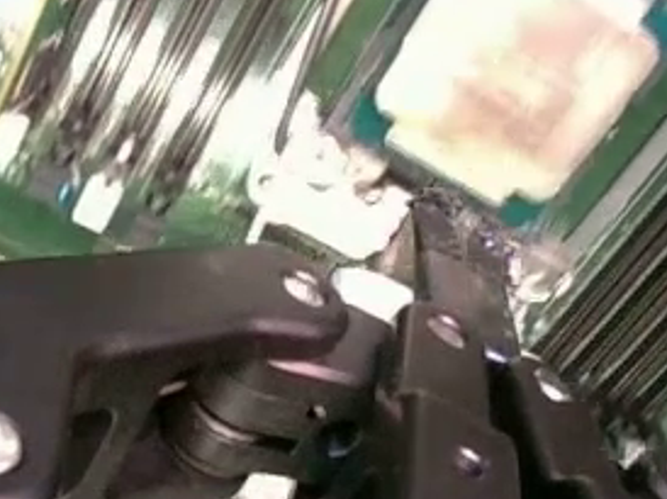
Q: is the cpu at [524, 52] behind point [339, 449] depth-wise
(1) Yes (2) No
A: (1)
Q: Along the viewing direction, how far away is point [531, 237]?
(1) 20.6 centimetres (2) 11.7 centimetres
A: (1)
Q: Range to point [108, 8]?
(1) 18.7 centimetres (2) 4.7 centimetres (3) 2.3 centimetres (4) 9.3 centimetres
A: (1)
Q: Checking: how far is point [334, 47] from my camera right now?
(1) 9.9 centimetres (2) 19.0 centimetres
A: (2)
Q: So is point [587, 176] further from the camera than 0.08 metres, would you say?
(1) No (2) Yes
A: (2)
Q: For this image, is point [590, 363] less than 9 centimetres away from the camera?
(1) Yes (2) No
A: (2)
